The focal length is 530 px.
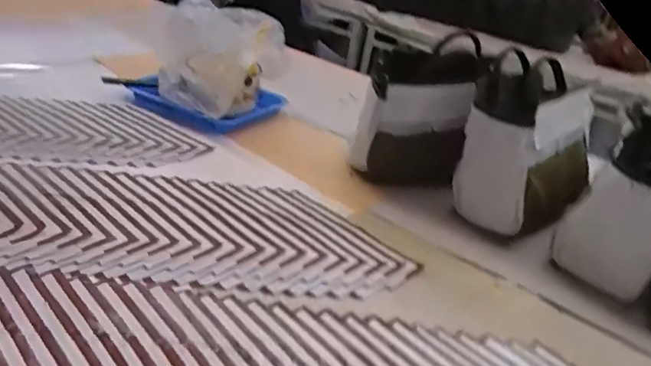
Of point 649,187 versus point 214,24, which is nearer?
point 649,187

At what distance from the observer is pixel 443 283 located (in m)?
0.668

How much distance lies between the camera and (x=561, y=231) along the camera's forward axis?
2.376 feet

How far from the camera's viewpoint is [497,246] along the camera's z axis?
2.561 ft

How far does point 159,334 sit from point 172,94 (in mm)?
576

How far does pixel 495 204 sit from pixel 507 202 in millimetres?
17

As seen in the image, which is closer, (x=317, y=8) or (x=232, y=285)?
(x=232, y=285)

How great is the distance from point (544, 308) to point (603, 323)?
7.8 centimetres

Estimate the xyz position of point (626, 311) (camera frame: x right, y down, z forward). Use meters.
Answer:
(0.390, 0.166, 0.683)

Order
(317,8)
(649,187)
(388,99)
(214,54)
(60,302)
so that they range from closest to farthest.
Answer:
(60,302) → (649,187) → (388,99) → (214,54) → (317,8)

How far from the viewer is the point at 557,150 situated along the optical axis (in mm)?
765

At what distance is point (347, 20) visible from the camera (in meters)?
2.333

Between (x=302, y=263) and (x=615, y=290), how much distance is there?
1.332 feet

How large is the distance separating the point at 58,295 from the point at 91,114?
0.568 m

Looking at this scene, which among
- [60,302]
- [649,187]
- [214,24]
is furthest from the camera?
[214,24]

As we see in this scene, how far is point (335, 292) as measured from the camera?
634 mm

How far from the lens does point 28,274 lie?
1.892 feet

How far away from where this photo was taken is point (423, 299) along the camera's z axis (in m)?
0.639

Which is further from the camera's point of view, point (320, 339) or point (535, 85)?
point (535, 85)

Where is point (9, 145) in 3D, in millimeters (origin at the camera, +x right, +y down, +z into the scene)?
(-510, -61, 853)

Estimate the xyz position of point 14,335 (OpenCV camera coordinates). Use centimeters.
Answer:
(-29.7, 14.6, 50.6)

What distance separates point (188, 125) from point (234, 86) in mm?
204

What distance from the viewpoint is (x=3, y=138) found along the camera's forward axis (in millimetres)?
870
